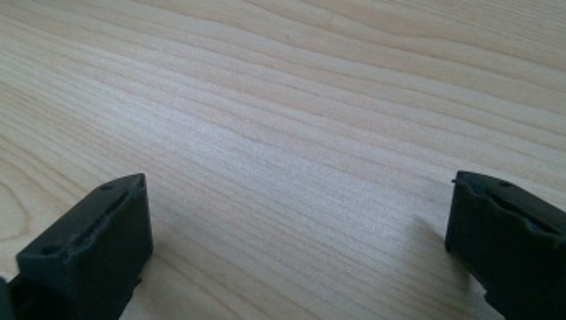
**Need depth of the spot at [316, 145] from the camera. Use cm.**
11.7 centimeters

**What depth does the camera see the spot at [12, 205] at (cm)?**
10.2 centimeters

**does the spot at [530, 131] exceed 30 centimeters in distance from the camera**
nope

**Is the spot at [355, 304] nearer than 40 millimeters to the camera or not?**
nope

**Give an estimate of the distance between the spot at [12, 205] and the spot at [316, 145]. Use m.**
0.094 meters

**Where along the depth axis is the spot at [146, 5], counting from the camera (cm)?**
14.7 centimeters

